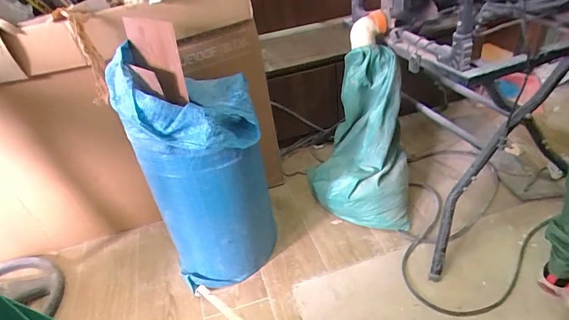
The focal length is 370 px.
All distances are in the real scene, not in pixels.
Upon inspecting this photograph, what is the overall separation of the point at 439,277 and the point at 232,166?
704mm

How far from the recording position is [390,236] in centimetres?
127.8

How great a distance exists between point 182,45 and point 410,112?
1212 millimetres

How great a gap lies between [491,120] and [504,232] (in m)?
0.902

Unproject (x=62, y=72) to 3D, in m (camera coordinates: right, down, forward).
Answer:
(-0.596, -0.234, 1.005)

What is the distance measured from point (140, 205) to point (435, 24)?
1539 millimetres

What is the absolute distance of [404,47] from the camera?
1.241 meters

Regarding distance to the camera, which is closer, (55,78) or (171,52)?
(171,52)

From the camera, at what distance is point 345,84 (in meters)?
1.256

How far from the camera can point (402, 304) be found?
1048 mm

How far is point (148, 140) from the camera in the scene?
90.7cm

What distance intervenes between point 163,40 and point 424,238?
1.003 meters

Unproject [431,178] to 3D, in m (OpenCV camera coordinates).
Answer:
(0.597, 0.077, 1.526)

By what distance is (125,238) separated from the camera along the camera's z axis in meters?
1.424

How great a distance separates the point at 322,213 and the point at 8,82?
3.467 ft

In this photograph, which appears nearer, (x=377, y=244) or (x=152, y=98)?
(x=152, y=98)

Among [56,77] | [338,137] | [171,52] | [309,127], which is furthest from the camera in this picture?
[309,127]

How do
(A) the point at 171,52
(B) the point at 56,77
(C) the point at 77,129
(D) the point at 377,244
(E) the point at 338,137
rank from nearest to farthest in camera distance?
(A) the point at 171,52 → (B) the point at 56,77 → (C) the point at 77,129 → (D) the point at 377,244 → (E) the point at 338,137

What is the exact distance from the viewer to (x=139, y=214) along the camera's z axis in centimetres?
137.2

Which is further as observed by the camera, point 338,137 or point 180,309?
point 338,137

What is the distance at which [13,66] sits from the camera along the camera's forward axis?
3.180 ft

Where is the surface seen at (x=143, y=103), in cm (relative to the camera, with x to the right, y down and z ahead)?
(-31.8, -12.7, 84.1)

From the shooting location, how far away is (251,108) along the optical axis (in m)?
0.973
